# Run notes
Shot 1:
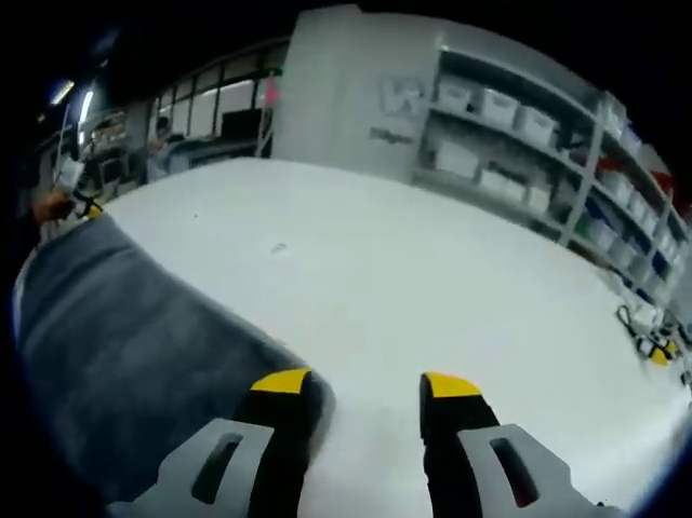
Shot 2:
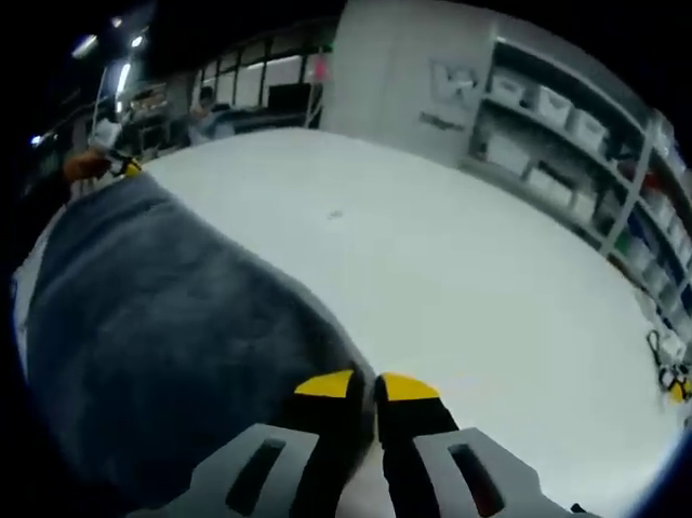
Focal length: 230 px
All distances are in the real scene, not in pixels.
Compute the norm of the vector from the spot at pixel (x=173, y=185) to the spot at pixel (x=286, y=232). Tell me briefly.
Just about 1 ft.
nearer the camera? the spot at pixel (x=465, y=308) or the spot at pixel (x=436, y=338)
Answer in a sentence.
The spot at pixel (x=436, y=338) sits closer.
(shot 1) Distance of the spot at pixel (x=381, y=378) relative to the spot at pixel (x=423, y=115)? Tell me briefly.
About 6 ft.
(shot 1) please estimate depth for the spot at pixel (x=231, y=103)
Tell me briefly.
9 ft from the camera.
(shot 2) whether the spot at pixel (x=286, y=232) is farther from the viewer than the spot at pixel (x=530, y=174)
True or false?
false
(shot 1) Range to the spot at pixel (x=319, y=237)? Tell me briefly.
Approximately 1 ft.
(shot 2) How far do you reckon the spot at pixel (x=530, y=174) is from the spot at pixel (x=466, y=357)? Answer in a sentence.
It comes to 7 ft.
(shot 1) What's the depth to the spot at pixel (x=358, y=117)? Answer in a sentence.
It's about 7 ft away.
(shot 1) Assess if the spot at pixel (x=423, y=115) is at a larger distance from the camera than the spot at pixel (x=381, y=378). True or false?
true
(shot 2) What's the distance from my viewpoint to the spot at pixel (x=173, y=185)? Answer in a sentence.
That's 1 ft.
